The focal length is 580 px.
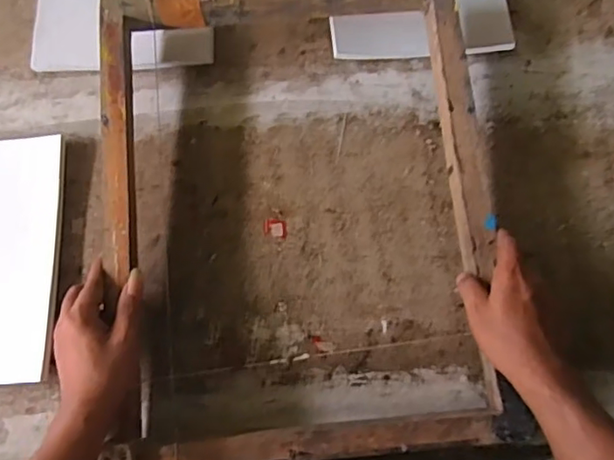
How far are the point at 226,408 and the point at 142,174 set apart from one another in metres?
0.273

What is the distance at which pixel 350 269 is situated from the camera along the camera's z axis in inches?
25.24

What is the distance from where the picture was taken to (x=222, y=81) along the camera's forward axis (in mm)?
687

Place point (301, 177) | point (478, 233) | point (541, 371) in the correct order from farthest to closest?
point (301, 177) > point (478, 233) > point (541, 371)

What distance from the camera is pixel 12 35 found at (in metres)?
0.685

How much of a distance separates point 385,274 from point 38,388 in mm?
382

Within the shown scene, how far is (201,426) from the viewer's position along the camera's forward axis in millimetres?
592

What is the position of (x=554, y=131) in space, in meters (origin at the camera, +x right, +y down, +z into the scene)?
(0.284, -0.117, 0.676)

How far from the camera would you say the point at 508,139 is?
26.75 inches

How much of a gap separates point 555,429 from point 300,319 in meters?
0.258

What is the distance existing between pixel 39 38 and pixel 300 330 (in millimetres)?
466

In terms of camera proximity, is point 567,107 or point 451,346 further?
point 567,107

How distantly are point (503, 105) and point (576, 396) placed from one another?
13.79 inches

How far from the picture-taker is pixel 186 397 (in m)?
0.596

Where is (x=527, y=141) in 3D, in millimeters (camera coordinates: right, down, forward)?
(253, -105, 677)

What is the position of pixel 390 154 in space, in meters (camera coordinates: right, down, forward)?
(0.096, -0.090, 0.673)

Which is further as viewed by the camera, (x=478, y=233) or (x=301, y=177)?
(x=301, y=177)

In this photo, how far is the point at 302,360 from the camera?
613 millimetres

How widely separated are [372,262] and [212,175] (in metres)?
0.204

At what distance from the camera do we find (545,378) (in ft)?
1.625

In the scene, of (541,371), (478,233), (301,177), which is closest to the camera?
(541,371)

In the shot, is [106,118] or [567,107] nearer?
[106,118]

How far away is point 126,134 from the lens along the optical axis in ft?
1.965
